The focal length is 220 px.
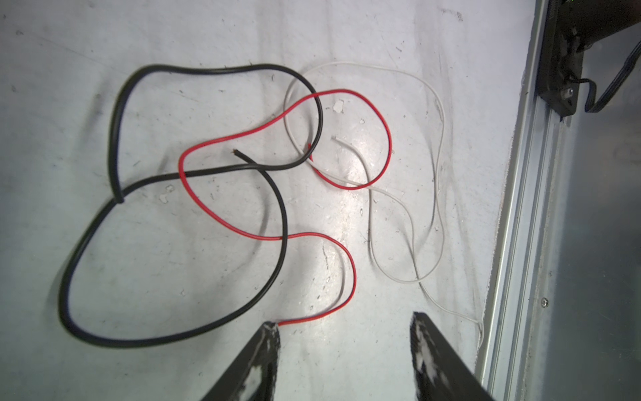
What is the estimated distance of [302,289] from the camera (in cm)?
13.2

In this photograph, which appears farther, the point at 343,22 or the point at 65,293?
the point at 343,22

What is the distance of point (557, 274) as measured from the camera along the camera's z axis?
263 mm

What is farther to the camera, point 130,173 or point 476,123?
point 476,123

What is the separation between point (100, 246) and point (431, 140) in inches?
7.96

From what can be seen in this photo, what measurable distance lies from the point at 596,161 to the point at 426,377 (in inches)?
16.49

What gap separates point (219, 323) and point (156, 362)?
0.093ft

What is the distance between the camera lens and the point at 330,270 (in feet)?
0.46

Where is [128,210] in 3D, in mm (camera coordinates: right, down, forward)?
(-88, 3, 97)

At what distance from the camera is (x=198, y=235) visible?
10.9 centimetres

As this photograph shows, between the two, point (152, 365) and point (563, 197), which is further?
point (563, 197)

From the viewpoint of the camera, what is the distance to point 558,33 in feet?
0.80

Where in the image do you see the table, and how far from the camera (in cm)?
(450, 34), 18.3 cm

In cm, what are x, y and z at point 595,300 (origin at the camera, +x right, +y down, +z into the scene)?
(36.7, 12.9, 31.2)

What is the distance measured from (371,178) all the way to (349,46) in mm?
80

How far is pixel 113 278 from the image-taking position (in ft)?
0.31

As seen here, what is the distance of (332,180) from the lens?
0.14 metres

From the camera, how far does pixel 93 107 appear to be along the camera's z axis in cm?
9.2
